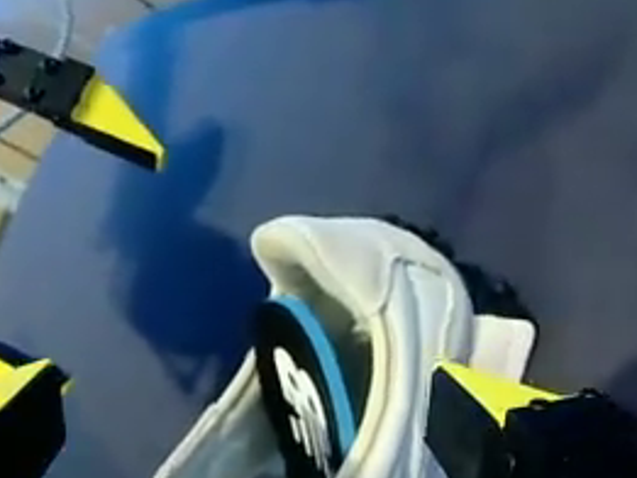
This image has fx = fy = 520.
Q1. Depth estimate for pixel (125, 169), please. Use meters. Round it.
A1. Roughly 0.56m.

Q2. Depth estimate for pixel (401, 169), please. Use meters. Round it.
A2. Roughly 0.30m.

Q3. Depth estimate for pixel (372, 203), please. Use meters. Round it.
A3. Roughly 0.31m.

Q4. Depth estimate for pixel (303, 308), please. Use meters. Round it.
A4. Roughly 0.17m.

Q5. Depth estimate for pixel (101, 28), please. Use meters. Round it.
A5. Roughly 1.88m.

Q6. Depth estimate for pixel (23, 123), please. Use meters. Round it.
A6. Roughly 1.87m.

